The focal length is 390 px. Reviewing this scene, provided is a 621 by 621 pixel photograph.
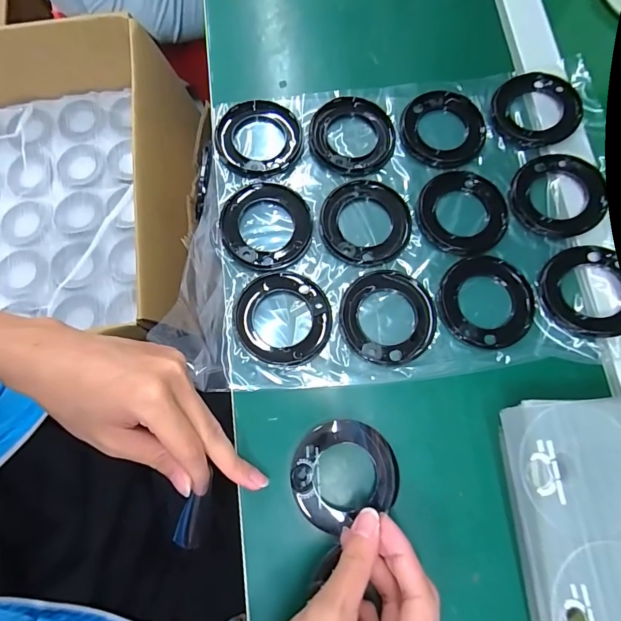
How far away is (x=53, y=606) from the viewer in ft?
1.12

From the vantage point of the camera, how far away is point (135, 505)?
15.45 inches

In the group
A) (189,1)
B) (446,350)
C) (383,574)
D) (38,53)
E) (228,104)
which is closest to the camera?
(383,574)

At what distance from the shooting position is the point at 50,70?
23.90 inches

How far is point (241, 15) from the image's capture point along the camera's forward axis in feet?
1.31

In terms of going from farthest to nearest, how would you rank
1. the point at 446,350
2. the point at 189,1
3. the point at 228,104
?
the point at 189,1
the point at 228,104
the point at 446,350

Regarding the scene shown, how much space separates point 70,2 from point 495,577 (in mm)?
998

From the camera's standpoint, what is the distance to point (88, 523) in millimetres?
374

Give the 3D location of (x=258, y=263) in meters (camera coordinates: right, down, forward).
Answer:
(-0.044, -0.039, 0.328)

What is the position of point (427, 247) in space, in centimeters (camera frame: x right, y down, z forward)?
(10.0, -5.4, 33.6)

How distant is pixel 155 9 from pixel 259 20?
418mm

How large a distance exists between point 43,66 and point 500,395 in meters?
0.77

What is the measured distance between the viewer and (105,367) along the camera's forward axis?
257 millimetres

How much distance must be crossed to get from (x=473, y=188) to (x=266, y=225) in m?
0.19

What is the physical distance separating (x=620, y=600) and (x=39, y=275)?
750 millimetres

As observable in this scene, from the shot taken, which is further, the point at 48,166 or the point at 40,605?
the point at 48,166

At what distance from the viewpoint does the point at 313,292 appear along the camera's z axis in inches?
12.76

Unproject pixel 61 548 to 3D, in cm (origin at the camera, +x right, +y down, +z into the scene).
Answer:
(-22.8, 21.8, 35.9)

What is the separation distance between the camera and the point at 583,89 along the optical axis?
36.4cm

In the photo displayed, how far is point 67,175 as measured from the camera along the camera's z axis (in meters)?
0.63

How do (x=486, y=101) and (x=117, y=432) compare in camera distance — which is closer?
(x=117, y=432)

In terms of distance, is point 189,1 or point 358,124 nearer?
point 358,124

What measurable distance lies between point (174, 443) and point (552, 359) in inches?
11.34
